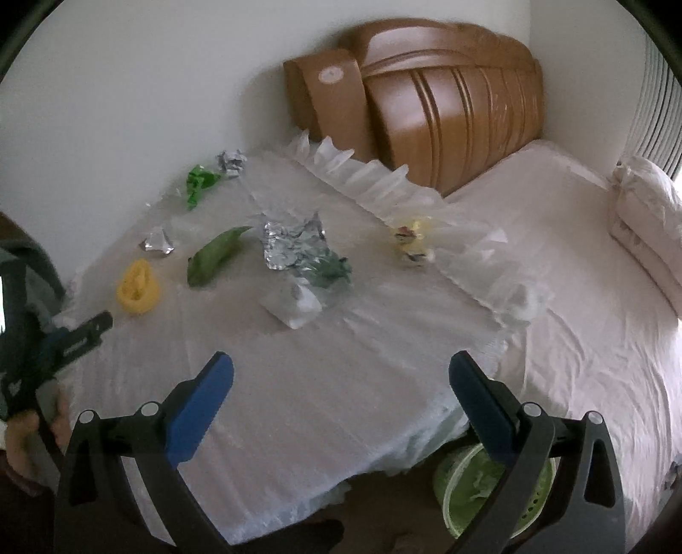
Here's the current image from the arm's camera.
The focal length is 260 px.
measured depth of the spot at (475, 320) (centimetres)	23.7
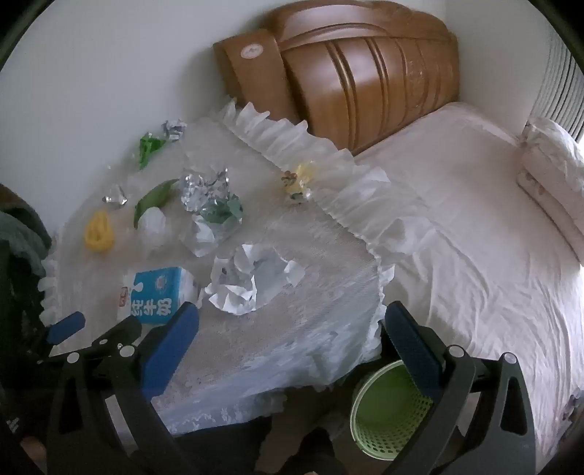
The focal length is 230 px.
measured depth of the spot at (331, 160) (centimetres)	30.0
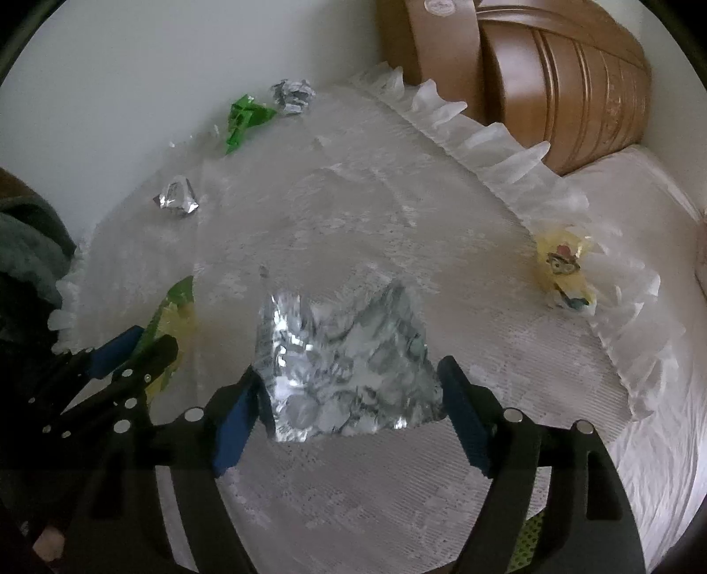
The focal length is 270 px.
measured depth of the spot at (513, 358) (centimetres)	15.1
